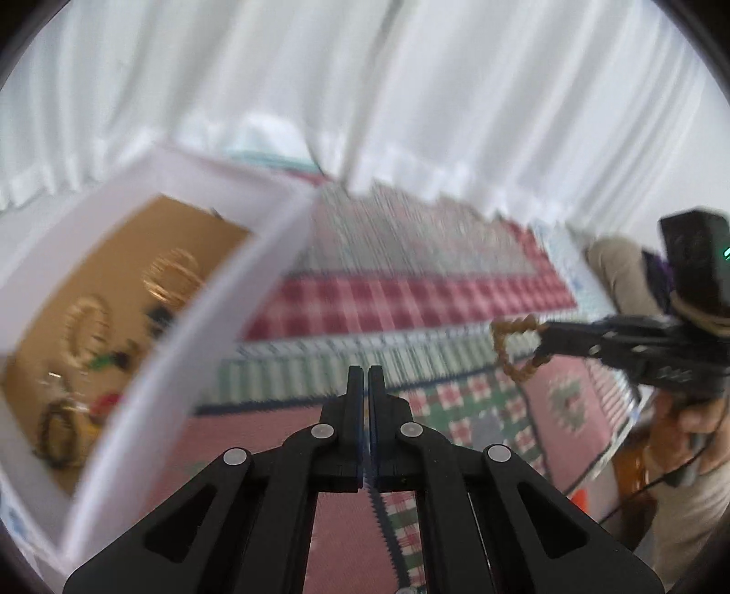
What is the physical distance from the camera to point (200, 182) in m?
0.35

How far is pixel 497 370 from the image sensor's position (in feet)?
1.18

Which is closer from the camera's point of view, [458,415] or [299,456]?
[299,456]

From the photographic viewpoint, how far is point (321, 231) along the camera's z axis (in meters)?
0.43

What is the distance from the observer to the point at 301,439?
7.1cm

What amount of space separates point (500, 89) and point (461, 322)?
50.4 centimetres

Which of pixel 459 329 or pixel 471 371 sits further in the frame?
pixel 459 329

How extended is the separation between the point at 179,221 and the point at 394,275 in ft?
1.14

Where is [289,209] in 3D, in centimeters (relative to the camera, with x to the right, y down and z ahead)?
(-8.0, -10.2, 29.0)

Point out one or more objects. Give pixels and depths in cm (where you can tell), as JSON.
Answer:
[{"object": "quilt", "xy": [410, 302], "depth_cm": 39.6}, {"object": "tan bead bracelet", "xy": [518, 347]}]

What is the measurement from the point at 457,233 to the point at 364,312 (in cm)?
31.7

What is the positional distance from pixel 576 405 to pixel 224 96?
83.9cm

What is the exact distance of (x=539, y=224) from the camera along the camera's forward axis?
77.3 centimetres

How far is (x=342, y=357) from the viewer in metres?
0.31

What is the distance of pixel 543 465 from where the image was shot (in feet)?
0.92

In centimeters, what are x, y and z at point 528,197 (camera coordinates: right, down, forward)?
(44.2, -28.1, 62.0)

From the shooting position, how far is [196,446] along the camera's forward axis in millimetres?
205

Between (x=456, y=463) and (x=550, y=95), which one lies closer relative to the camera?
(x=456, y=463)
